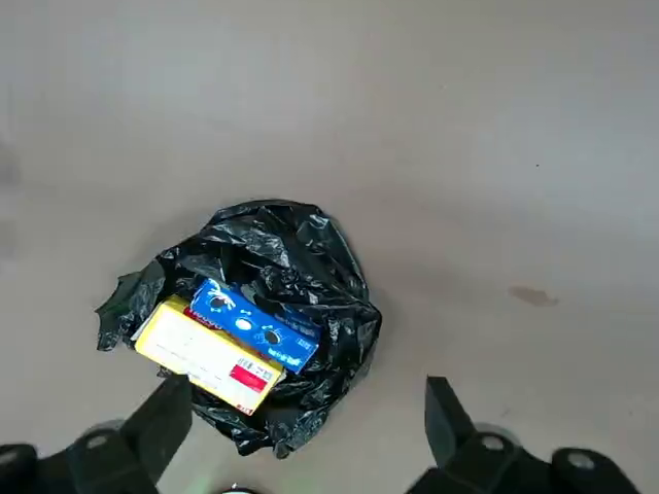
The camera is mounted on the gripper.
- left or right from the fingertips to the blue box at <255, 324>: Left.
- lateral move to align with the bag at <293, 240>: Left: 1.7 inches.
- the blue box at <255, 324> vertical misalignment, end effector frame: Down: 3.8 inches.
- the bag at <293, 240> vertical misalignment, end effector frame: Up: 0.9 inches.
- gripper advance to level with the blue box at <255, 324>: 14.8 inches.
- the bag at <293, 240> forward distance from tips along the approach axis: 13.1 inches.
